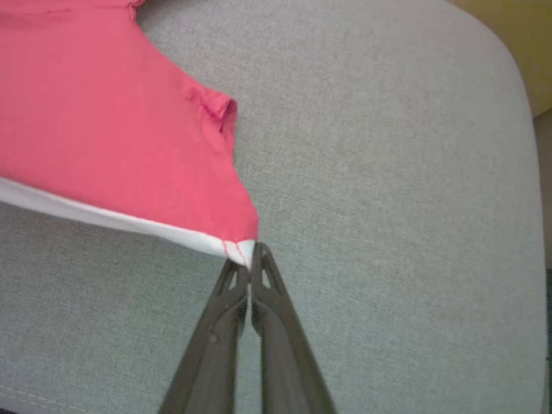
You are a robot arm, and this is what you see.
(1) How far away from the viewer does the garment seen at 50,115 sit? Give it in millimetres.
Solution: 152 mm from the camera.
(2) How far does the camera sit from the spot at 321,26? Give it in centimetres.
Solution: It's about 27.5 cm away.
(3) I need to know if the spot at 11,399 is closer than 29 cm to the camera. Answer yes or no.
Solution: yes
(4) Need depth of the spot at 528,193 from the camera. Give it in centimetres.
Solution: It's roughly 29.6 cm from the lens.
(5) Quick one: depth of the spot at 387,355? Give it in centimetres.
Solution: Estimated at 19.4 cm.
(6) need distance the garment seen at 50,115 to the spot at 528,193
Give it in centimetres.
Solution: About 40.4 cm apart.
